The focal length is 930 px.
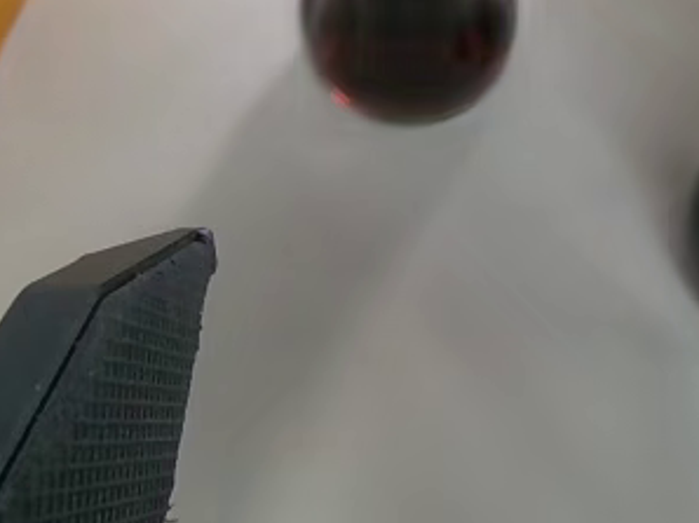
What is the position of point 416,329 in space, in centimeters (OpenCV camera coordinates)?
(1.6, 1.6, 21.8)

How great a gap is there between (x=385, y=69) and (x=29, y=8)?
0.116 metres

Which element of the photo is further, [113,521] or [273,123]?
[273,123]

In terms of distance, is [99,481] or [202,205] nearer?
[99,481]

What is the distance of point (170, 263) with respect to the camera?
9.4 centimetres

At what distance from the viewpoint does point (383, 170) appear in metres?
0.238

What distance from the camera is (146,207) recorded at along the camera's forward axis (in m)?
0.238

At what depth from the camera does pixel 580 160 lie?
0.235 m

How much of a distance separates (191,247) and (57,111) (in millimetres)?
171

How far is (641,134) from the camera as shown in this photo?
9.33 inches

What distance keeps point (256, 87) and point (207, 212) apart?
40 millimetres

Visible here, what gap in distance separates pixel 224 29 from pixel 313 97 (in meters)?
0.036

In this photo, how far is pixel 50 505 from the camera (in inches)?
2.69

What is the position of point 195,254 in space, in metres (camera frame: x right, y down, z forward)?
(-0.016, -0.001, 0.101)

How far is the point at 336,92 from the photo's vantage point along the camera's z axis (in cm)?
24.0

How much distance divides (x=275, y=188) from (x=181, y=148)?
0.028 m

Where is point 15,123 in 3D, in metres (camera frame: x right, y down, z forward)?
(-0.089, -0.037, 0.254)

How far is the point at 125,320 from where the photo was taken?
0.081 meters

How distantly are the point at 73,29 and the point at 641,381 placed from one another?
0.182 meters

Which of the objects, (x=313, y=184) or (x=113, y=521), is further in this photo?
(x=313, y=184)

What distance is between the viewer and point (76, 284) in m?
0.082
